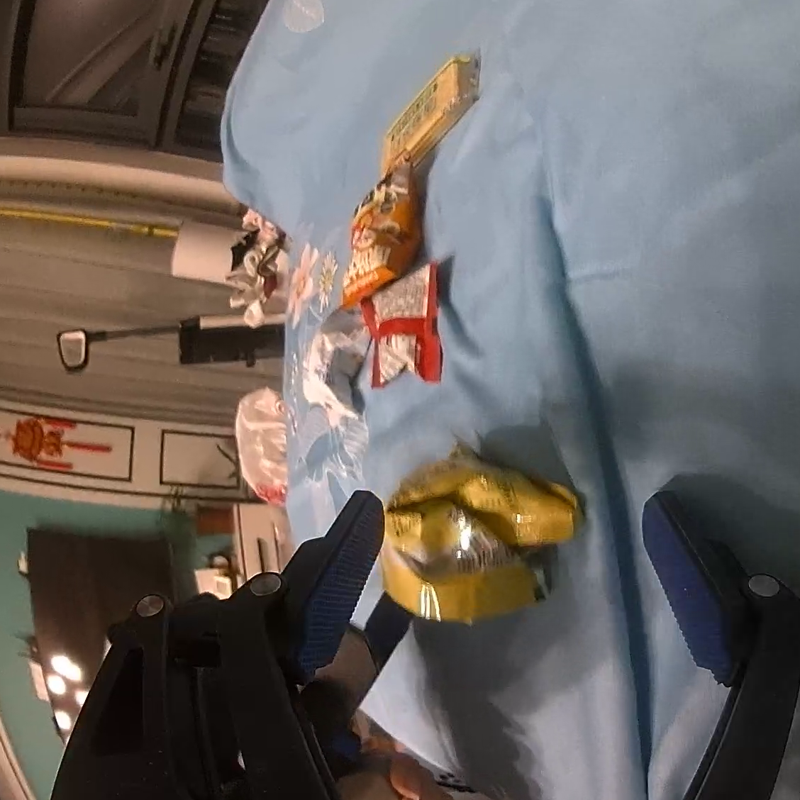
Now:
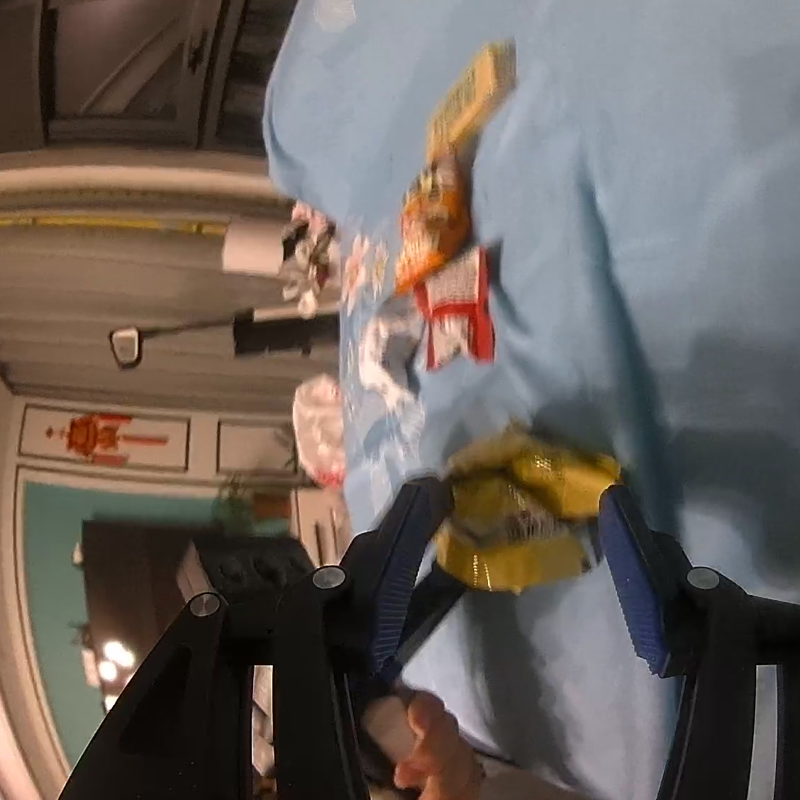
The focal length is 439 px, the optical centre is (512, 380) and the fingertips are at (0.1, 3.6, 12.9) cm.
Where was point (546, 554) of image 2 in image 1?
[497, 584]
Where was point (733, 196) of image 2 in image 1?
[697, 219]
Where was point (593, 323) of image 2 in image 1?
[547, 345]
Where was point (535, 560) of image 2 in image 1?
[486, 590]
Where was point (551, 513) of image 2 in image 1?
[502, 542]
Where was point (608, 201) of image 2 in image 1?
[567, 220]
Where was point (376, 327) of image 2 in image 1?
[322, 341]
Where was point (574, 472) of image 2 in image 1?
[527, 499]
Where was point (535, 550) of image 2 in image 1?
[486, 579]
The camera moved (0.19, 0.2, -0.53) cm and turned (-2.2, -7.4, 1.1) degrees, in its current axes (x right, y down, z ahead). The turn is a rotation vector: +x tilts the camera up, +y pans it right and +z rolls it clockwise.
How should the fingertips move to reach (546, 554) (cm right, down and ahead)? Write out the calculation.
Match in image 1: (497, 584)
Lens distortion: too large to triangulate
Depth by eye: about 14.6 cm
Right of the camera: about 1.2 cm
Down from the camera: about 6.1 cm
From the fingertips = (right, down, depth) - fingertips = (1.2, 6.1, 14.6) - (0.1, 3.6, 12.9) = (1.1, 2.5, 1.7) cm
If I closed now, would that point be between the fingertips? no
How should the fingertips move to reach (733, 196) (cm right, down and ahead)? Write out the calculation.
Match in image 1: (697, 219)
Lens distortion: too large to triangulate
Depth by eye: about 10.9 cm
Right of the camera: about 6.5 cm
Down from the camera: about -5.4 cm
From the fingertips = (right, down, depth) - fingertips = (6.5, -5.4, 10.9) - (0.1, 3.6, 12.9) = (6.4, -9.0, -2.0) cm
If I closed now, would that point be between the fingertips? no
